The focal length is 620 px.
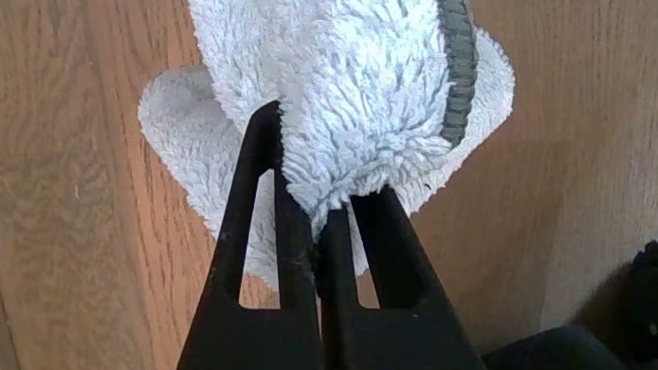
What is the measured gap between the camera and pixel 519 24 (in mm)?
473

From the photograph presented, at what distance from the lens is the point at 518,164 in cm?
52.7

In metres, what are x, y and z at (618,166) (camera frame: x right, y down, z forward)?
(0.235, -0.016, 0.538)

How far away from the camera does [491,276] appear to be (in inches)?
22.71

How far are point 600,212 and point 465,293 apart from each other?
0.134 m

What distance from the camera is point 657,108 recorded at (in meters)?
0.518

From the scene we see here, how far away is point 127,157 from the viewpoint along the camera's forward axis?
48.3cm

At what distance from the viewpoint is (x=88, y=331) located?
558 mm

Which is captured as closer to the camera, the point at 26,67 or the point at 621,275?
the point at 26,67

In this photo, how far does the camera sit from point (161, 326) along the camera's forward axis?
0.565 meters

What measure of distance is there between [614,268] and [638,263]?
0.101 feet

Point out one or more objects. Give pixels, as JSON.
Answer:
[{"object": "cloth", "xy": [335, 19]}]

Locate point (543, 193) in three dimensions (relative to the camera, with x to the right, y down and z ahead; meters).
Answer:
(0.177, 0.006, 0.543)

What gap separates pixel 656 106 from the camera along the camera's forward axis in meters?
0.517

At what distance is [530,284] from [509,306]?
0.096 feet

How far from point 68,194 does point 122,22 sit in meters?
0.155
